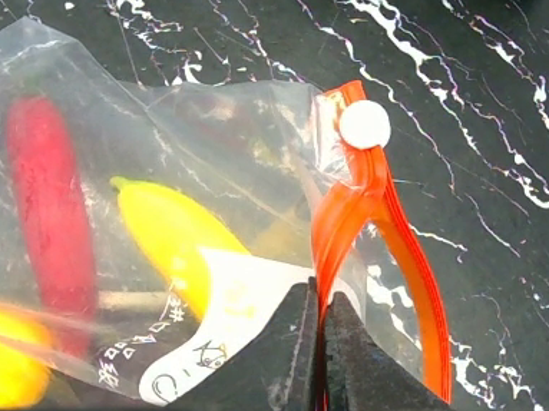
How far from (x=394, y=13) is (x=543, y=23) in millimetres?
122

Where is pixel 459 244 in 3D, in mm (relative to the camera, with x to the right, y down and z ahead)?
(115, 24, 377)

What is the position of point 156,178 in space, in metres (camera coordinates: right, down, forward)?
(-0.062, -0.014, 0.341)

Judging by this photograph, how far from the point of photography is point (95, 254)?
313 millimetres

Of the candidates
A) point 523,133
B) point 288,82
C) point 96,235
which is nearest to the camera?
point 96,235

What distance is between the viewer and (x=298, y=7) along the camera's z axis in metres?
0.397

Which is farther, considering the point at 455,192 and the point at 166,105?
the point at 455,192

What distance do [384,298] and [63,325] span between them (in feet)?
0.564

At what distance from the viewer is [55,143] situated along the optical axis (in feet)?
1.088

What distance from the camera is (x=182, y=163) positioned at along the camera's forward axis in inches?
13.69

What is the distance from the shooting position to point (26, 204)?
0.320m

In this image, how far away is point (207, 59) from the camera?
371 mm

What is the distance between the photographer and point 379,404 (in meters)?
0.080

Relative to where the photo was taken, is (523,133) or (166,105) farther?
(523,133)

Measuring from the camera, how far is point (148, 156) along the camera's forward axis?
344 millimetres

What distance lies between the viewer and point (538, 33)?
0.440 m

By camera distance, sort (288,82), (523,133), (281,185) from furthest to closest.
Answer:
(523,133), (288,82), (281,185)

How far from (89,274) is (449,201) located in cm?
21.6

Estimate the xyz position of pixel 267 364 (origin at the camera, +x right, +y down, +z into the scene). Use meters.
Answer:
(-0.001, 0.025, 0.097)

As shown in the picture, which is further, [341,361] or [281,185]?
[281,185]

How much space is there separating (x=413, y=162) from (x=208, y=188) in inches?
5.13

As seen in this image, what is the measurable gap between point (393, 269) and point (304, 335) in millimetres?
257
